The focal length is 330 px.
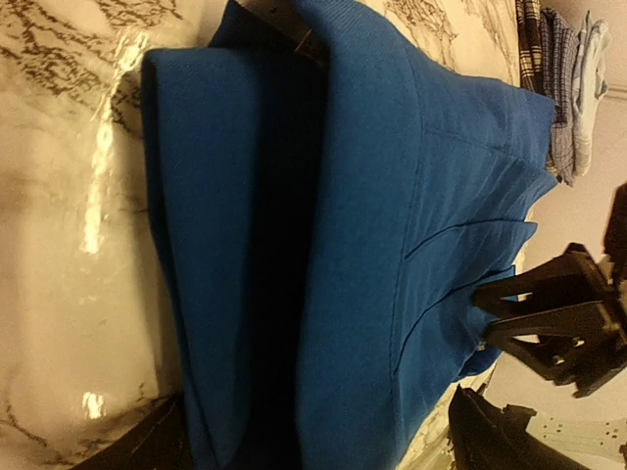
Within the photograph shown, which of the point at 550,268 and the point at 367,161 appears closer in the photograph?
the point at 367,161

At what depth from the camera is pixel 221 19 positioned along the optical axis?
0.077 meters

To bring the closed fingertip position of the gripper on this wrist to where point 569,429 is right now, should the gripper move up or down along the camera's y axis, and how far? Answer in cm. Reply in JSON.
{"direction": "down", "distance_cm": 25.3}

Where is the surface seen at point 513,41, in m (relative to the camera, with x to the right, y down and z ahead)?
(0.256, -0.264, 0.329)

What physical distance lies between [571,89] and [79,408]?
58.2 centimetres

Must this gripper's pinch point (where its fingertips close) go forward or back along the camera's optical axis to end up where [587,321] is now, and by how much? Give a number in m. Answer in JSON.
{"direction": "forward", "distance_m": 0.053}

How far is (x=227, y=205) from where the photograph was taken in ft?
0.251

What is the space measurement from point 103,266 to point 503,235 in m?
0.265

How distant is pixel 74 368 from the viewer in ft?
0.217

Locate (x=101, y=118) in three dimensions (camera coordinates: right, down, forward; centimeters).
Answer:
(-5.1, -2.9, 6.2)

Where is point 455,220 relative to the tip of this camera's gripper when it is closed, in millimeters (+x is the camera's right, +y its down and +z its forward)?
(74, -65, 80)

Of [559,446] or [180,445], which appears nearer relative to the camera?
[180,445]

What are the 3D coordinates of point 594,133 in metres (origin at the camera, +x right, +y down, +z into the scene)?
(0.672, -0.264, 0.587)

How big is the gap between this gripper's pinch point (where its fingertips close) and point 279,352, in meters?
0.024

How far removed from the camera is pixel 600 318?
0.144 metres

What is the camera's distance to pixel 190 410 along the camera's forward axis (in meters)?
0.084

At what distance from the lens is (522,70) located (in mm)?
360

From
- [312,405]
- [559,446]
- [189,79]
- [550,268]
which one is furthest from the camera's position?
[559,446]

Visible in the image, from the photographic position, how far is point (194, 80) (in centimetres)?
6.3

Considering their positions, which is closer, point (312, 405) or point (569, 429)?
point (312, 405)

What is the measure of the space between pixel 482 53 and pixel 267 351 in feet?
0.952

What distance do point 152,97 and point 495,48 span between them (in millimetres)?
335

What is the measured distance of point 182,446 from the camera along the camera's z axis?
0.081m

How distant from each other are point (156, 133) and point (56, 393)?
2.89 inches

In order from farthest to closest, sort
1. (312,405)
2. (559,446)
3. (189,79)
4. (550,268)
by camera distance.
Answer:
(559,446) → (550,268) → (312,405) → (189,79)

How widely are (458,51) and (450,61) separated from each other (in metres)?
0.022

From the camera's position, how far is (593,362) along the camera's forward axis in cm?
15.0
